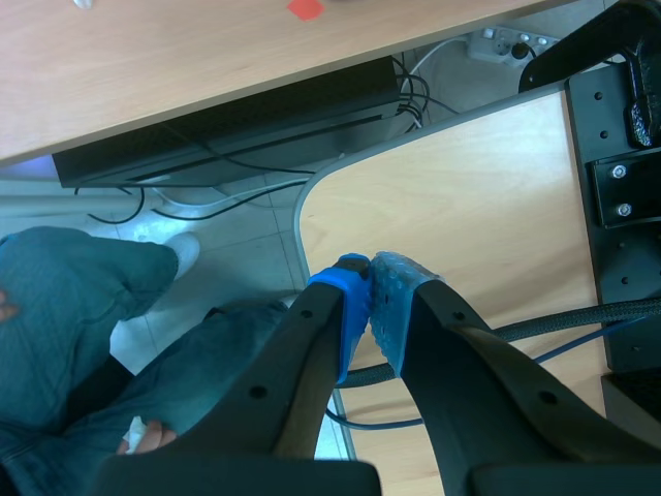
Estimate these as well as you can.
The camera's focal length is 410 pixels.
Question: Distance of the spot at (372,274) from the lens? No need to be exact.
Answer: 13 cm

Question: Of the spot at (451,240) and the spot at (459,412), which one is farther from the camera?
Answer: the spot at (451,240)

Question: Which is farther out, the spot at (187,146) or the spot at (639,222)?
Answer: the spot at (187,146)

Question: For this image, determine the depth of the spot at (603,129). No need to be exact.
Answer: 31 cm

